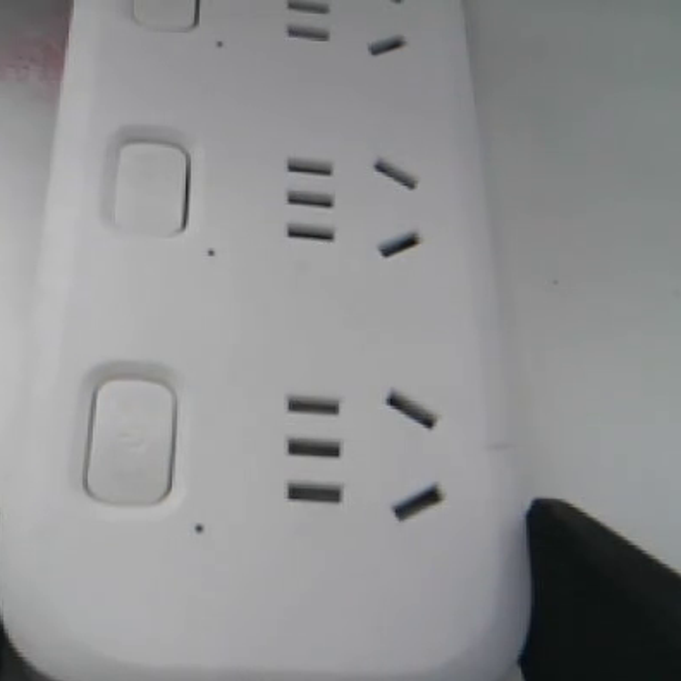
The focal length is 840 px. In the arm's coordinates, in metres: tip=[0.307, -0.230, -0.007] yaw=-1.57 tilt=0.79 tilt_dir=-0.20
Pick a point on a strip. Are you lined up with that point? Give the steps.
Strip: pixel (257, 587)
Spot straight below the gripper: (265, 600)
Error right in the image ≈ -0.005 m
Error up in the image ≈ -0.002 m
Image right, in the arm's axes = (cos(yaw), sin(yaw)) = (cos(-1.57), sin(-1.57)) = (0.001, -1.000)
Image up, in the arm's axes = (-sin(yaw), cos(yaw)) = (1.000, 0.001)
Move = error right × image right + error up × image up = -0.005 × (0.001, -1.000) + (-0.002) × (1.000, 0.001) = (-0.002, 0.005) m
Target = tip + move = (0.307, -0.230) + (-0.002, 0.005) = (0.305, -0.225) m
Distance to move = √((-0.002)² + 0.005²) = 0.005 m
Lined up (within 0.02 m)? 0.005 < 0.02, so yes
